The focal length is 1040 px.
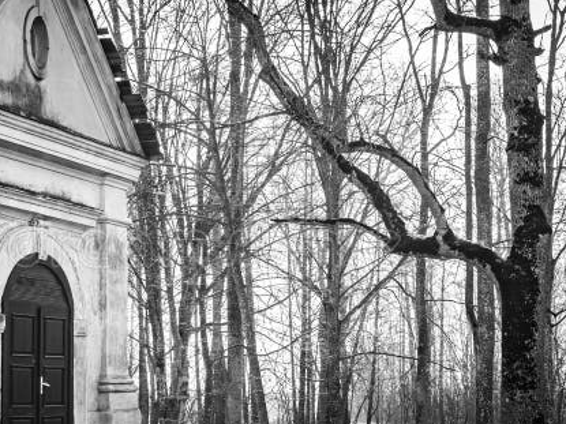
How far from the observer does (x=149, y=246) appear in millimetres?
21168

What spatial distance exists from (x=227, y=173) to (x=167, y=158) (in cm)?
145

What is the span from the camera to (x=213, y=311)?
25.0 meters

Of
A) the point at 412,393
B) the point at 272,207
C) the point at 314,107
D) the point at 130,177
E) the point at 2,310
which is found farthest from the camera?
the point at 412,393

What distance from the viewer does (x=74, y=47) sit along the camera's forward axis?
14.5 metres

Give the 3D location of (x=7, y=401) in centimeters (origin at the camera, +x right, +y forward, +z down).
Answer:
(-343, 1271, 236)

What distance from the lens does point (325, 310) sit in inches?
743

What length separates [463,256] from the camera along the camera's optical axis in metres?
14.8

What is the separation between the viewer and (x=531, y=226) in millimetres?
14506

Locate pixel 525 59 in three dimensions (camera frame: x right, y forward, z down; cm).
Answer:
(337, 1475, -213)

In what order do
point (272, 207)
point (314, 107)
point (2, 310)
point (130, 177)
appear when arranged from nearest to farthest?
point (2, 310) → point (130, 177) → point (314, 107) → point (272, 207)

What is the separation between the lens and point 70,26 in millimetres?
14410

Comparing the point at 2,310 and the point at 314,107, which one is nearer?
the point at 2,310

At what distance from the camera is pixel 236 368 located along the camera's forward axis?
799 inches

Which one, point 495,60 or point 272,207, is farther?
point 272,207

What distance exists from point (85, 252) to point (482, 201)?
717cm

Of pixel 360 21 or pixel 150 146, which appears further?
pixel 360 21

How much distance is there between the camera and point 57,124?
13.5m

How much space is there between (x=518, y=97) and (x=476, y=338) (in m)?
5.92

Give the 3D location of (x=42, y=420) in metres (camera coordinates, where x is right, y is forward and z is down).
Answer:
(-3.14, 13.36, 2.73)

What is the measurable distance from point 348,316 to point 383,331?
3332 centimetres

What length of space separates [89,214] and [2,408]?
10.4ft

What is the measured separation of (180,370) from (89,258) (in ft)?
17.2
